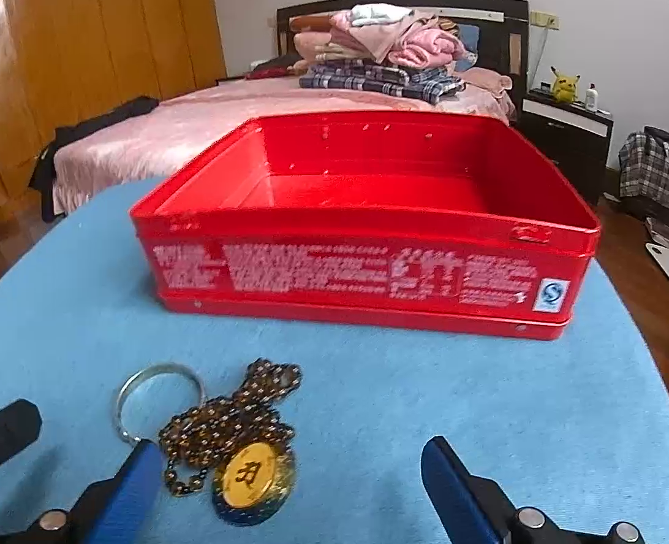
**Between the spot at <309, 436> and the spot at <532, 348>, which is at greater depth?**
The spot at <532, 348>

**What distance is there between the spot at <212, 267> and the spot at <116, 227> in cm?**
22.4 cm

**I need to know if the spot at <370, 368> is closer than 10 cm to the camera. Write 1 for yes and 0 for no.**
0

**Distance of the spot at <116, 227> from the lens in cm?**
34.2 cm

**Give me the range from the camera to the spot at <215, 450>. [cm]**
13.2 cm

